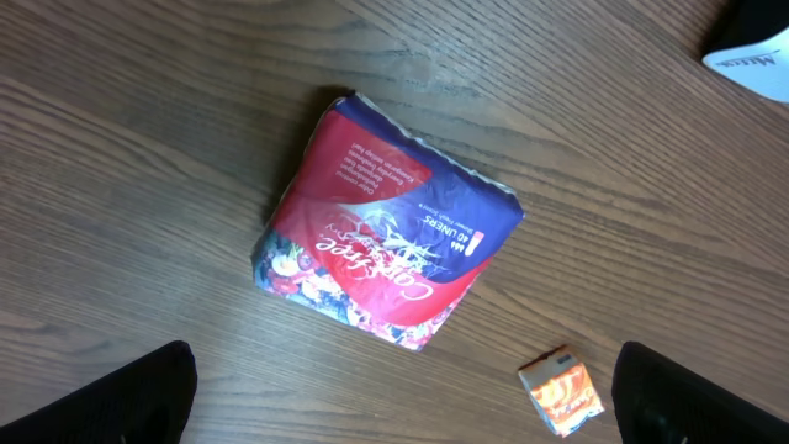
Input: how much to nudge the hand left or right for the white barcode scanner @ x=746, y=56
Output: Just about 21.2 centimeters to the right.
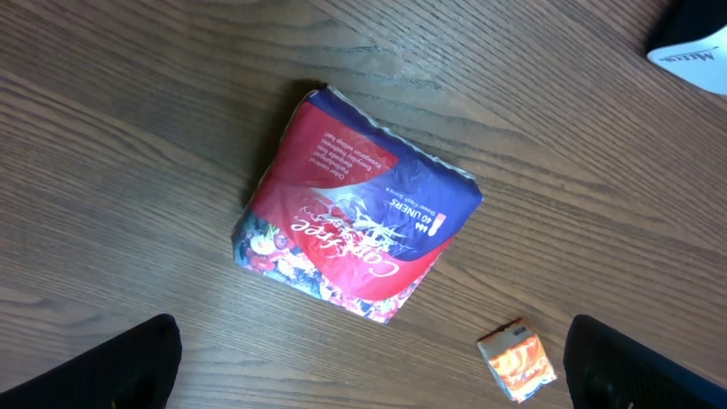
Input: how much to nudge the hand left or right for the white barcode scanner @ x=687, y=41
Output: Just about 20.9 centimeters to the right.
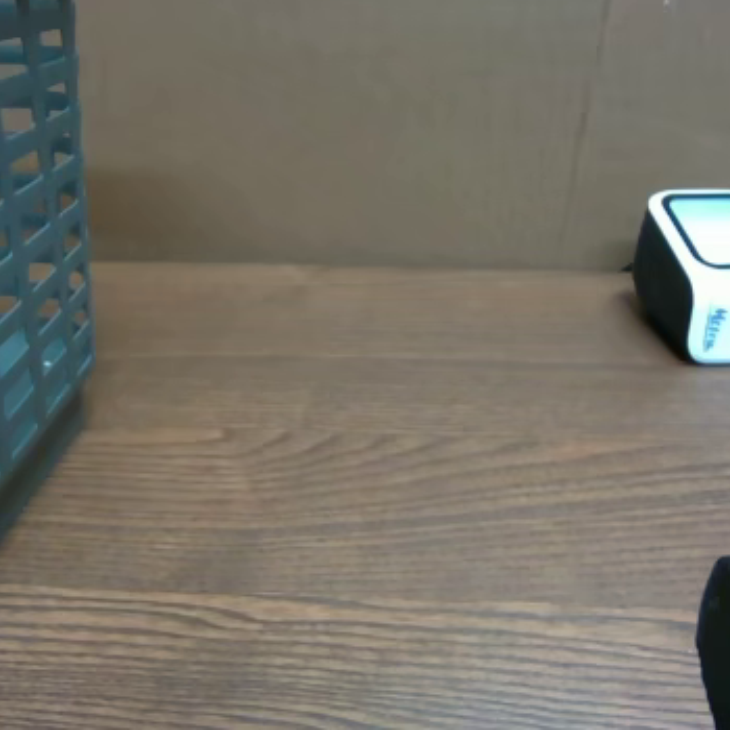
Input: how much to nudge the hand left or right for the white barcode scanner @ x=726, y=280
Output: Just about 26.2 centimeters to the right.
